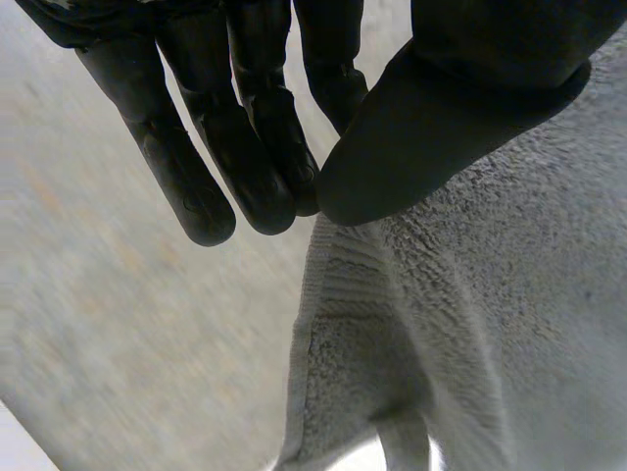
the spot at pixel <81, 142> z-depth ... 60.8 centimetres
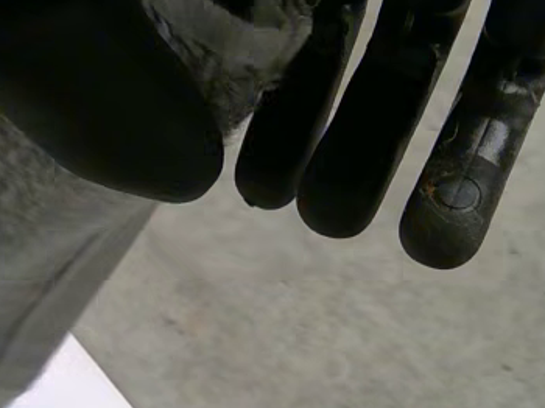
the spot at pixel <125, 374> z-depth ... 73.8 centimetres
